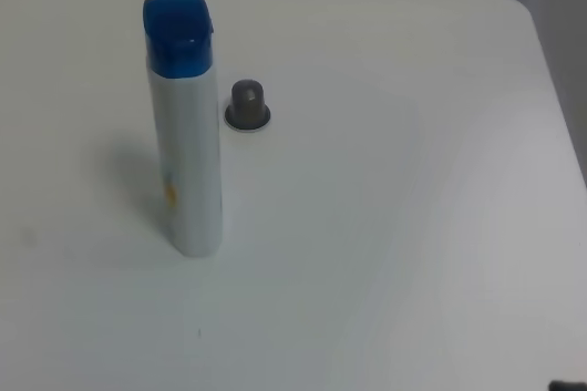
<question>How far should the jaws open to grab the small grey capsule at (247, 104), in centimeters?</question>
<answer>2.8 centimeters, roughly.</answer>
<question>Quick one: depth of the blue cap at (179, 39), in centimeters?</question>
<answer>About 31.4 centimeters.</answer>
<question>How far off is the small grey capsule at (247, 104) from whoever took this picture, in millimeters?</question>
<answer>It's 501 millimeters away.</answer>
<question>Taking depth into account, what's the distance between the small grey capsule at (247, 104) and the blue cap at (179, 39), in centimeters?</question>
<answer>~19.0 centimeters</answer>
